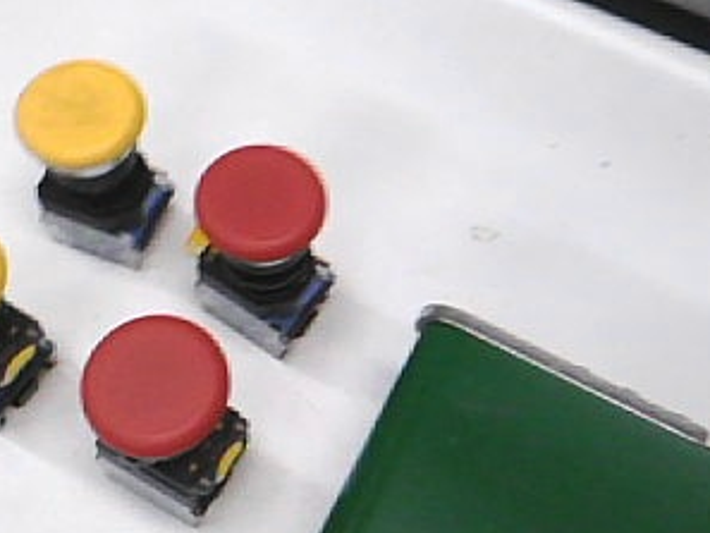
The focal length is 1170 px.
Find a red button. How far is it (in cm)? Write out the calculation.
Pixel: (158, 376)
Endpoints: (82, 387), (228, 387)
Size in the image = 228 - 82 = 146 px
Real size ≈ 3.7 cm
Distance = focal length · real size / size in the image = 1170 · 3.7 / 146 = 29.7 cm
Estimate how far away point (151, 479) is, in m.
0.34
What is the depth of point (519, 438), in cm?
30.5
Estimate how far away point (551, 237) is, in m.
0.41
